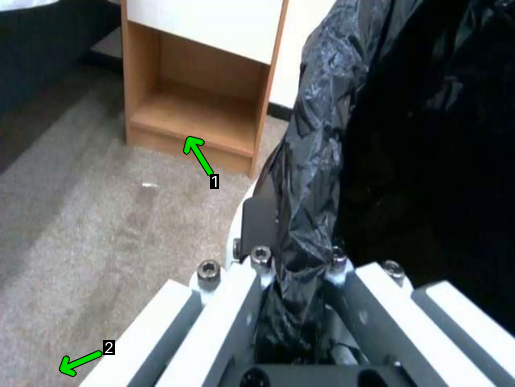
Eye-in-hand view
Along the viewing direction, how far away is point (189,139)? 77.3 cm.
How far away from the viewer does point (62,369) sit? 40.4 cm.
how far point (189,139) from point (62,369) 50.1 cm.
